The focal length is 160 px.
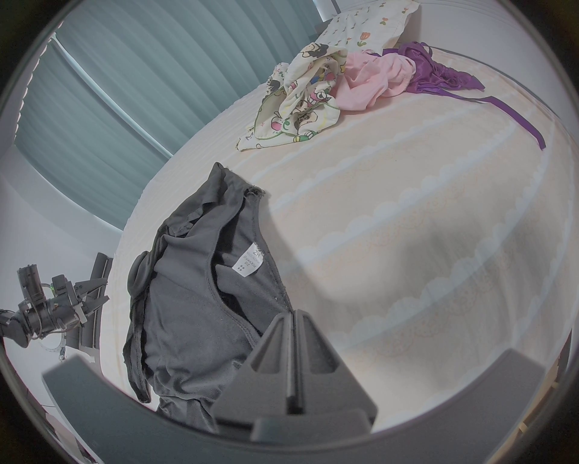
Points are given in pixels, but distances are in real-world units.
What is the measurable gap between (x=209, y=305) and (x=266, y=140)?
0.909 ft

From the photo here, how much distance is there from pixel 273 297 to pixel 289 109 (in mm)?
261

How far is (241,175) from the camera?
0.260m

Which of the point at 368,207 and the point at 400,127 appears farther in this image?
the point at 400,127

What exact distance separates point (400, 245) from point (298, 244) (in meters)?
0.091

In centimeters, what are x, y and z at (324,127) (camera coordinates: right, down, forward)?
(5.6, -16.4, 21.6)

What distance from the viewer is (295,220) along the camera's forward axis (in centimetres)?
16.6

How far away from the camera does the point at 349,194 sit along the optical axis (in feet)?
0.494

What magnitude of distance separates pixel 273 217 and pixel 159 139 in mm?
1712

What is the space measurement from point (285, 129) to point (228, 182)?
0.416 ft

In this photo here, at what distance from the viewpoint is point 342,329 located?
0.103 m

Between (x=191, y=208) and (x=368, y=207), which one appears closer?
(x=368, y=207)

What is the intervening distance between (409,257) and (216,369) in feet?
0.661

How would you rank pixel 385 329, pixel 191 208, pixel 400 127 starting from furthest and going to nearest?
pixel 191 208 > pixel 400 127 > pixel 385 329

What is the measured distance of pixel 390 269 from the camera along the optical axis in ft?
0.348

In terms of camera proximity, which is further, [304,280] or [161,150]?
[161,150]

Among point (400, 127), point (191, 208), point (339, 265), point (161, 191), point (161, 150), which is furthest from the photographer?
point (161, 150)

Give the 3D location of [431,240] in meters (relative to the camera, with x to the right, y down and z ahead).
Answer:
(0.114, 0.006, 0.098)

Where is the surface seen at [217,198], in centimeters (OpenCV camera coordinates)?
(-10.8, -5.1, 22.2)

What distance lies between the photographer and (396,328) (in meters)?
0.086

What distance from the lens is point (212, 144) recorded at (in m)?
0.476

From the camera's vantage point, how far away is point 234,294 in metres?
0.140

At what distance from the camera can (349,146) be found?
18.1 cm
